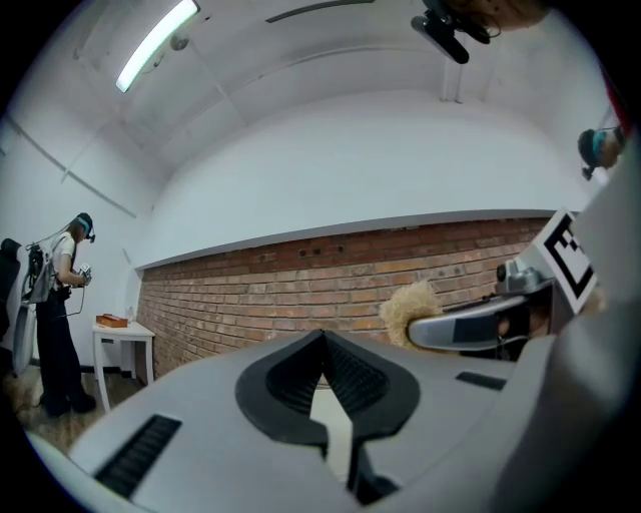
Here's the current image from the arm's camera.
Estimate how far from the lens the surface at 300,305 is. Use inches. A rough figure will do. 27
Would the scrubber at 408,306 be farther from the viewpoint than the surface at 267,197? no
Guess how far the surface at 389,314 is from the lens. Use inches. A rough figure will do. 5
